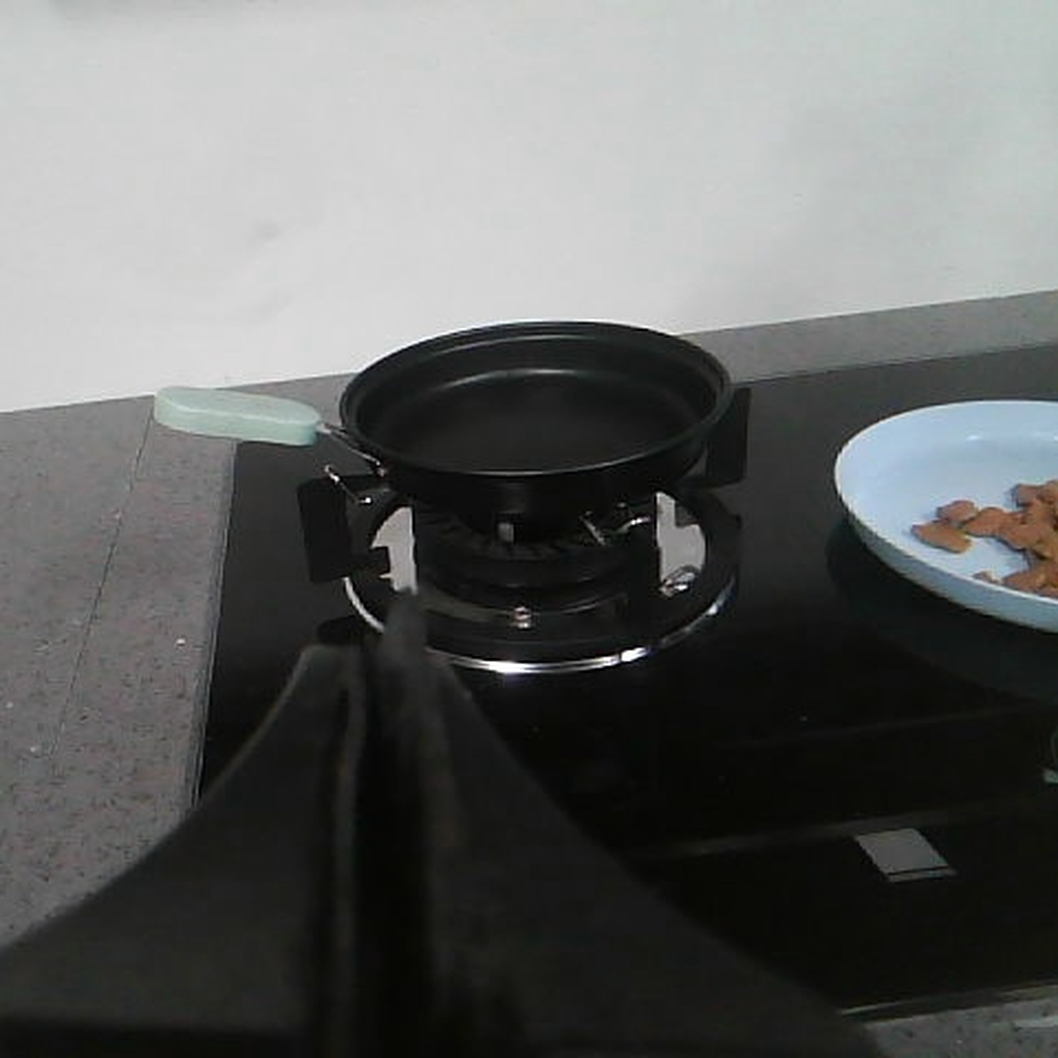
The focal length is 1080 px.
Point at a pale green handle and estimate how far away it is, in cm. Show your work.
Pixel: (219, 413)
Edge pixels: (155, 405), (321, 426)
Apparent size = √((321 - 155)² + (426 - 405)²) = 167 px
Physical size ≈ 6.5 cm
Distance from the camera = focal length · physical size / apparent size = 1080 · 6.5 / 167 = 42.0 cm
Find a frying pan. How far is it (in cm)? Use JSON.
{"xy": [512, 419], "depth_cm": 50.8}
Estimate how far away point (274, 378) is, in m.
0.750
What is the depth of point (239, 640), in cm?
47.1
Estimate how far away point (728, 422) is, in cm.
50.9
